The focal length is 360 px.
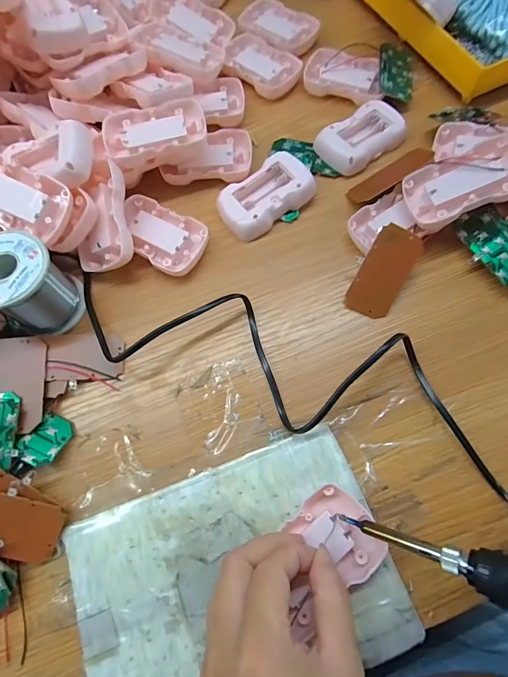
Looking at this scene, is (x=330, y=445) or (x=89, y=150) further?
(x=89, y=150)

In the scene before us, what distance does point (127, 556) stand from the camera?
244 mm

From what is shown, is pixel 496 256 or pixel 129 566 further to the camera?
pixel 496 256

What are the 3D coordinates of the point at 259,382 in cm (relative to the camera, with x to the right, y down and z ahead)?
(0.4, 3.4, 28.5)

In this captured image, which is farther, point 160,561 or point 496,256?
point 496,256

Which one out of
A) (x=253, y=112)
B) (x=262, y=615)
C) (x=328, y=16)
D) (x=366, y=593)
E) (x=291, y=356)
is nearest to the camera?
(x=262, y=615)

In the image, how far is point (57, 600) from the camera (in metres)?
0.239

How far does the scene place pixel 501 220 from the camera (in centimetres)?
30.5

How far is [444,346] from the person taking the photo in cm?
29.2

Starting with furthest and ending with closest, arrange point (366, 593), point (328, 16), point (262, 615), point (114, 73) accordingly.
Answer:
point (328, 16)
point (114, 73)
point (366, 593)
point (262, 615)

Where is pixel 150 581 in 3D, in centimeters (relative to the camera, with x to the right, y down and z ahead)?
(-6.7, 15.9, 23.8)

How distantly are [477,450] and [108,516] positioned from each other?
26.7 cm

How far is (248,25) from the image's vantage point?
1.360 feet

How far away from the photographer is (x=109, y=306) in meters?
0.316

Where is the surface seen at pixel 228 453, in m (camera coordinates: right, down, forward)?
(-0.018, 0.084, 0.266)

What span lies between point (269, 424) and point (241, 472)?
0.129ft

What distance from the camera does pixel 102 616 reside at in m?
0.233

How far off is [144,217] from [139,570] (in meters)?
0.278

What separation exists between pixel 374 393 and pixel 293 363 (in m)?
0.066

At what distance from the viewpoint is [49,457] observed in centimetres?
26.2

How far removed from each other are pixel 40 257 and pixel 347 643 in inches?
11.70

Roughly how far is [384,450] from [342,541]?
70mm

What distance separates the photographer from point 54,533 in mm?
249
